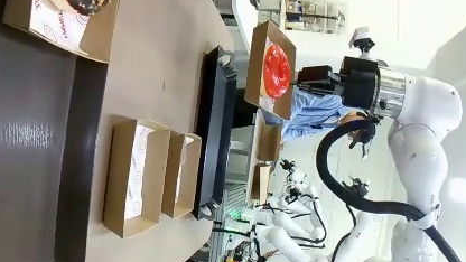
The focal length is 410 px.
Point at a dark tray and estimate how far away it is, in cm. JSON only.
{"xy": [215, 113], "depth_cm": 94.1}
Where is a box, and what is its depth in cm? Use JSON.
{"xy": [30, 12], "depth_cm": 23.9}
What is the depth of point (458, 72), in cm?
324.5
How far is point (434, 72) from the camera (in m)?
3.907
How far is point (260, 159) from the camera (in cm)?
265.5
